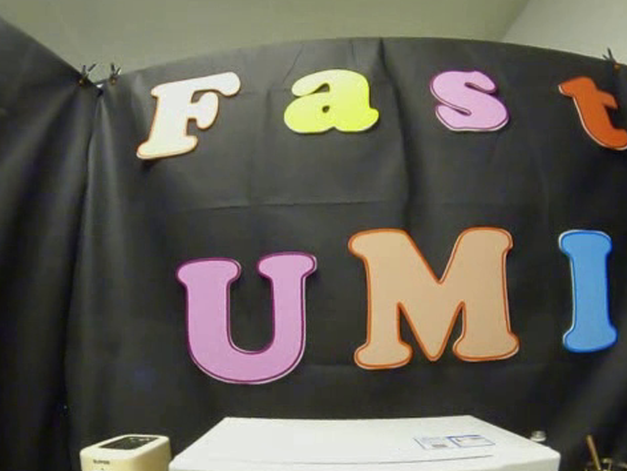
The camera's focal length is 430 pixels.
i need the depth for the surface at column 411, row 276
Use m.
about 0.819 metres
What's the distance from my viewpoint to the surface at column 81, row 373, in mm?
about 828 millimetres
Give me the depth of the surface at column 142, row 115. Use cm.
about 111.4 centimetres
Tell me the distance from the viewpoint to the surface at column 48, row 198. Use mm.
about 887 millimetres
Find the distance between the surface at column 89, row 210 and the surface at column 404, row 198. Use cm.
about 76.7 centimetres
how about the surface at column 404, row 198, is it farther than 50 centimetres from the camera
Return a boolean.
true
